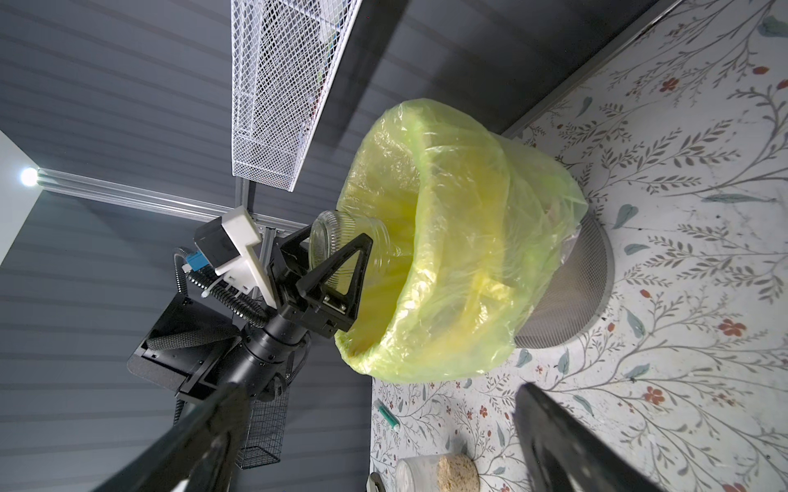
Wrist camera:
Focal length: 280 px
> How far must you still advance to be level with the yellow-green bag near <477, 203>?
Approximately 12.6 centimetres
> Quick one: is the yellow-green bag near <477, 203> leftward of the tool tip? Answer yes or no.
No
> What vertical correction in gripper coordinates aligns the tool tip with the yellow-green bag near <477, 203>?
2.2 centimetres up
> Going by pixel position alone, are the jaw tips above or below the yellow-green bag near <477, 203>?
Below
